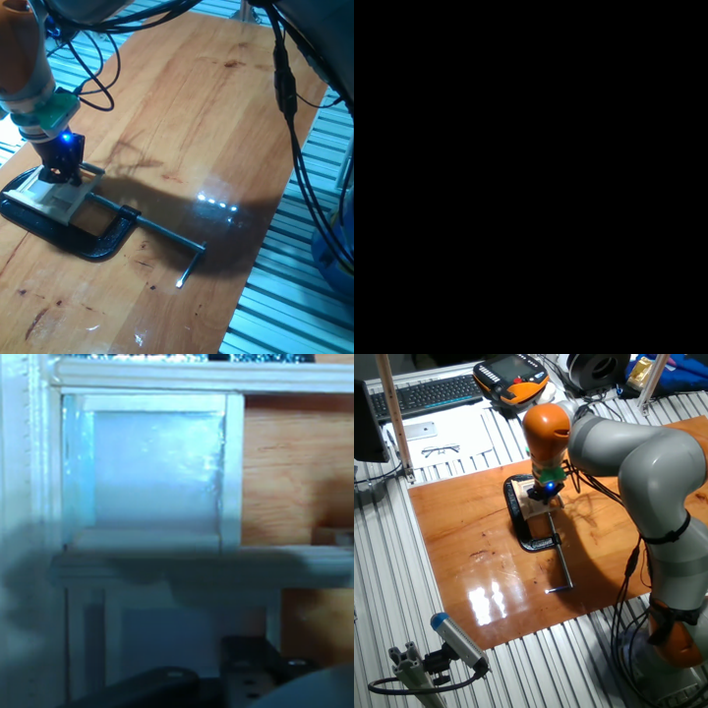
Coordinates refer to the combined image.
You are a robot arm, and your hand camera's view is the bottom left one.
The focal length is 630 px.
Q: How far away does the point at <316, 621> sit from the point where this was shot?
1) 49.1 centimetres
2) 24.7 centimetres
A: 2
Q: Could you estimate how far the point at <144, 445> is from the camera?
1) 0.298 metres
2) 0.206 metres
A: 2
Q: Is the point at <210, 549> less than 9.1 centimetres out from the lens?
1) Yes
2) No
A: 2
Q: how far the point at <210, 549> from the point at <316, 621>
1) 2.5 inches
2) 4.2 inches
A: 1
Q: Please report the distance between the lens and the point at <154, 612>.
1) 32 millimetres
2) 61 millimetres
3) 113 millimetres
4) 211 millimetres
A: 4
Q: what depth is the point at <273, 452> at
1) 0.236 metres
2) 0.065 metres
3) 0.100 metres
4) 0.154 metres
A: 1
